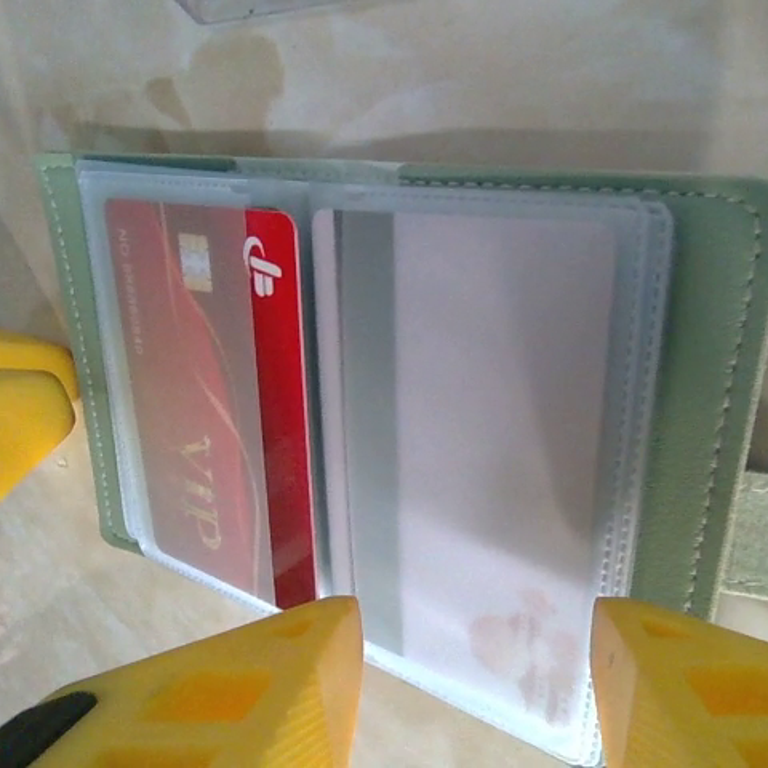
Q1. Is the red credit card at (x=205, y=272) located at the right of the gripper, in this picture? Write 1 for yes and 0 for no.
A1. 0

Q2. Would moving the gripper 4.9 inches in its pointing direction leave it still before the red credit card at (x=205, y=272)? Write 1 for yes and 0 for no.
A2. 0

